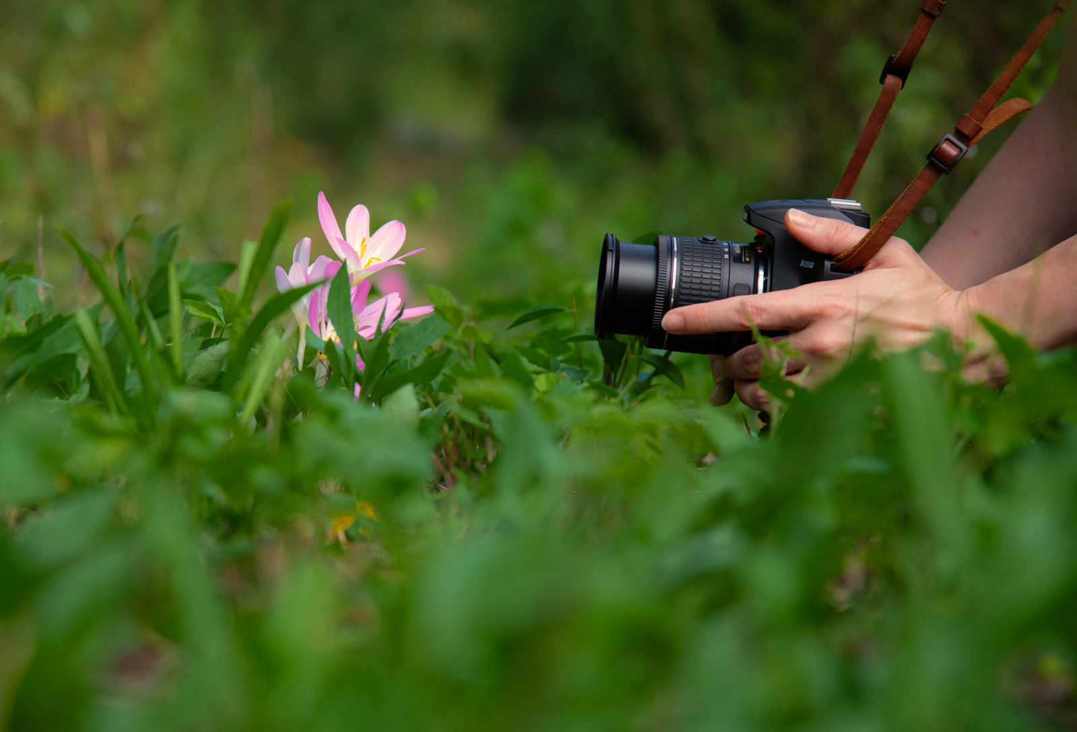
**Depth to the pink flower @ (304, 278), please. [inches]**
Roughly 22.7 in.

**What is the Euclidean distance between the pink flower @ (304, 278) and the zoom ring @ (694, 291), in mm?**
253 mm or so.

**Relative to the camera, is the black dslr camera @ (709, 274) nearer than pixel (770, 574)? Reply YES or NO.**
NO

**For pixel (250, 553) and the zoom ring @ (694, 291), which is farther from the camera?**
The zoom ring @ (694, 291) lies farther out.

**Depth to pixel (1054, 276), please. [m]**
The depth is 0.657 m.

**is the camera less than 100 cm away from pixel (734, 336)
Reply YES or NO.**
YES

